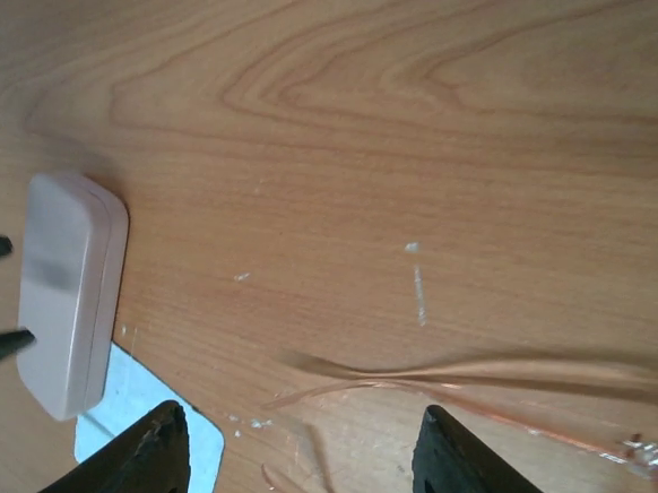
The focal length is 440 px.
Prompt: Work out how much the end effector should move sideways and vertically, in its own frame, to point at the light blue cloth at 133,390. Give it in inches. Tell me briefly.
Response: Move 4.4 inches to the left and 5.4 inches down.

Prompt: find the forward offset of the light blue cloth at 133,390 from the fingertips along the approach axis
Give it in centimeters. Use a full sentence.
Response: The light blue cloth at 133,390 lies ahead of the gripper tips, along the gripper axis, by 15.3 centimeters.

